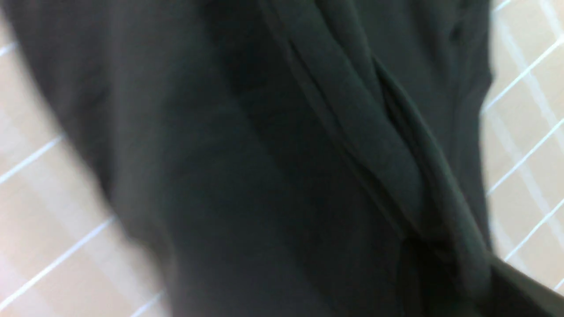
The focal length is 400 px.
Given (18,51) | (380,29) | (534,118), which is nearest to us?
(18,51)

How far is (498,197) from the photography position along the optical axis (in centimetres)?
26.9

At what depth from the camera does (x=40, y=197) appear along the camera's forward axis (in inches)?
7.47

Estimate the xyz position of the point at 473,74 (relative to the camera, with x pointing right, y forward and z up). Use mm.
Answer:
(117, 256, 59)

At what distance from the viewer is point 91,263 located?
0.650 ft

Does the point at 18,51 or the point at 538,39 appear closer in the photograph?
the point at 18,51

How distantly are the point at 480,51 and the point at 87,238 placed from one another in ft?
0.83

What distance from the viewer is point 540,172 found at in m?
0.28

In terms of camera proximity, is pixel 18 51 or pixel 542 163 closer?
pixel 18 51

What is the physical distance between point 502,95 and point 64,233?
0.886 feet

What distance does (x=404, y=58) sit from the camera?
240 mm

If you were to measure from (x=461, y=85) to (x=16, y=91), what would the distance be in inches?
9.66

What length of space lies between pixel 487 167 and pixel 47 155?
25.6 cm

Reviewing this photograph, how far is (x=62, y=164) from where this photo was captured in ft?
0.63

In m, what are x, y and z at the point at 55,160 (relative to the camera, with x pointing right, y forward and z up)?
(-0.111, 0.191, 0.003)

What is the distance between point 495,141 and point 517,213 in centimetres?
5.4

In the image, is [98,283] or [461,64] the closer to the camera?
[98,283]

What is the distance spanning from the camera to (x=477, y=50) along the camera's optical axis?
25.6 centimetres

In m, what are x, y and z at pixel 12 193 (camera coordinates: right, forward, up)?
(-0.129, 0.186, -0.013)

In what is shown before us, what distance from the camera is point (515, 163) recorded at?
27.1cm

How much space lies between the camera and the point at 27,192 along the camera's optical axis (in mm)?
188

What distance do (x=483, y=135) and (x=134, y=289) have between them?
229mm

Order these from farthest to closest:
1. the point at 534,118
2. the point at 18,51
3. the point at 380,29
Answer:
the point at 534,118 > the point at 380,29 > the point at 18,51
